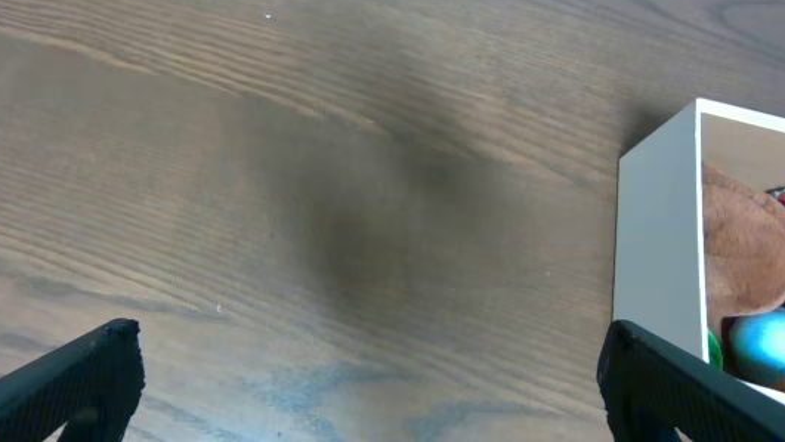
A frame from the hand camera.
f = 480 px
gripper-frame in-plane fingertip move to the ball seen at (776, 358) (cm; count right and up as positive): (27.7, -17.7)
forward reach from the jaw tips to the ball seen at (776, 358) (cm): 16.2
